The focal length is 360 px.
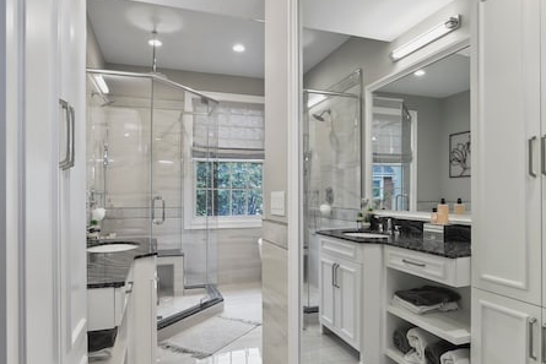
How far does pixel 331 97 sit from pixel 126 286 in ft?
4.80

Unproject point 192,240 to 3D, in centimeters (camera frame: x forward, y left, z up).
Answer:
(441, 99, -73)

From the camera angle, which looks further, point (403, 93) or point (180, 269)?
point (180, 269)

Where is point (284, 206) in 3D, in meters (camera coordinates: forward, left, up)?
(2.01, -0.06, -0.14)

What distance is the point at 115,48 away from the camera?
4.04 meters

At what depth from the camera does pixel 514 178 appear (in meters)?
1.11

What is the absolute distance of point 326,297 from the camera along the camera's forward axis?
75.9 inches

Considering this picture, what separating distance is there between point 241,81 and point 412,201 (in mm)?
3753

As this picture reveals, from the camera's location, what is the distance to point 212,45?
3.96 m

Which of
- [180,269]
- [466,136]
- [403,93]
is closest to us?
[466,136]

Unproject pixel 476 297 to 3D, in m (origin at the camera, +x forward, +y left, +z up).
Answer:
(1.24, -0.73, -0.41)

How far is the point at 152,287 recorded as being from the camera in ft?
6.88

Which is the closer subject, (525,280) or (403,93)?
(525,280)

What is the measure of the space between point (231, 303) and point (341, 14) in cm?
325

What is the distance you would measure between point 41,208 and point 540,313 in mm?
1268

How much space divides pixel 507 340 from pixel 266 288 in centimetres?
142

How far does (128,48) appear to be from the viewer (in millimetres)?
4040

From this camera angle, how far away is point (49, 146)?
0.71m

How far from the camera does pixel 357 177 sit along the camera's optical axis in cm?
195

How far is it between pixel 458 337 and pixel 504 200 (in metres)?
0.57

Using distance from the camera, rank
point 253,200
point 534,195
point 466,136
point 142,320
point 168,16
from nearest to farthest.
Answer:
point 534,195 < point 466,136 < point 142,320 < point 168,16 < point 253,200

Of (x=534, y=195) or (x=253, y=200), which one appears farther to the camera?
(x=253, y=200)

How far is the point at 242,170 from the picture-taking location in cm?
492
